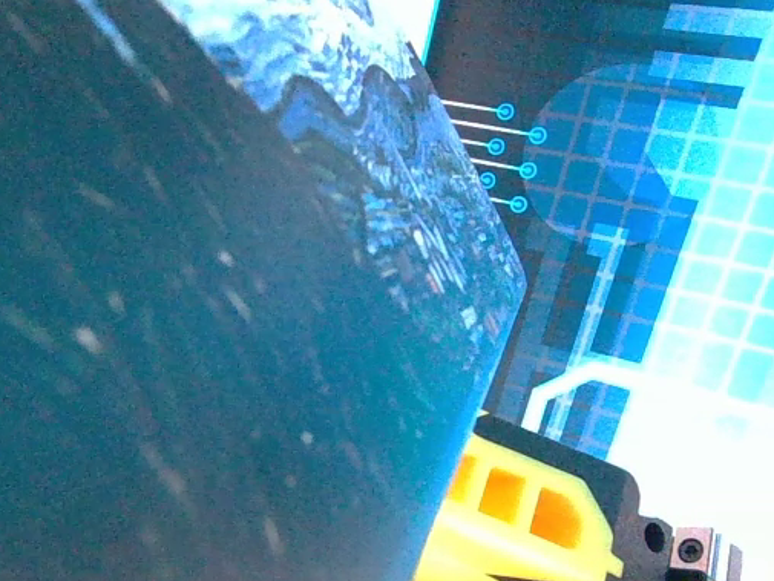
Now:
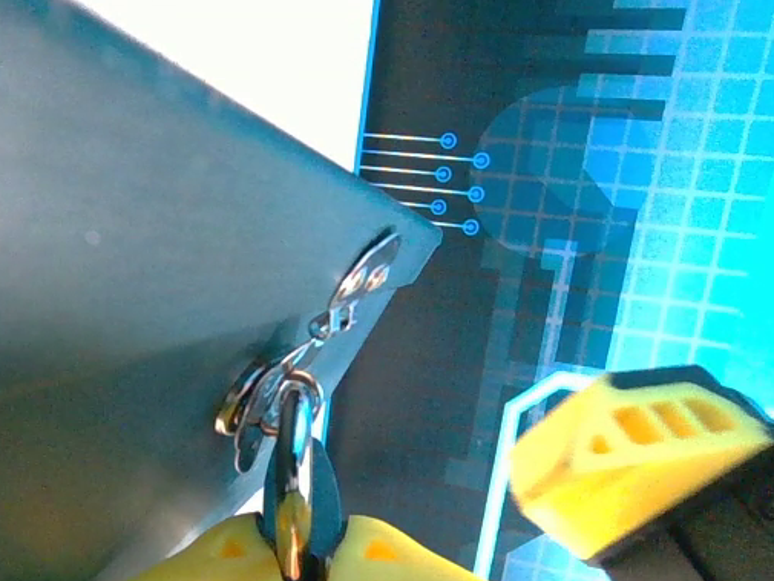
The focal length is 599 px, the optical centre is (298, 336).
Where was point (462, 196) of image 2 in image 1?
[513, 172]
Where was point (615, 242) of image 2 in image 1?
[668, 234]
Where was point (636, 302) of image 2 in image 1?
[683, 298]
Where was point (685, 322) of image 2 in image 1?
[733, 323]
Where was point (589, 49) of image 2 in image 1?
[668, 25]
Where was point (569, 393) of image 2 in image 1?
[600, 386]
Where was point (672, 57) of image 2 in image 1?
[757, 40]
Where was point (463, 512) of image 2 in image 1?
hidden
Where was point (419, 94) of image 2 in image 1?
[480, 59]
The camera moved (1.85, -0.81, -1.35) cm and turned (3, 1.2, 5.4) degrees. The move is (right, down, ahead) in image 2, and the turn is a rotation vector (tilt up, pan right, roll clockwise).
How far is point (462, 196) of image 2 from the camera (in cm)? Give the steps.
Match in image 1: (513, 172)
Lens distortion: small
With the camera's turn undone = (513, 172) rotated by (-3, -1.2, -5.4) degrees = (482, 188)
Disparity in x = 482 - 462 = 20 px
Pixels from centre = 482 - 298 = 184 px
Depth = (focal length * move right - pixels from centre * move ahead) / disparity = (599 * 1.85 - 184 * (-1.35)) / 20 = (1108.15 - (-248.4)) / 20 = 1356.55 / 20 = 67.8 cm
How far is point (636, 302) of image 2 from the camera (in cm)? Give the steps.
Match in image 1: (683, 298)
Lens distortion: small
With the camera's turn undone = (683, 298) rotated by (-3, -1.2, -5.4) degrees = (661, 295)
Disparity in x = 661 - 636 = 25 px
Pixels from centre = 661 - 298 = 363 px
Depth = (focal length * move right - pixels from centre * move ahead) / disparity = (599 * 1.85 - 363 * (-1.35)) / 25 = (1108.15 - (-490.05)) / 25 = 1598.2 / 25 = 63.9 cm
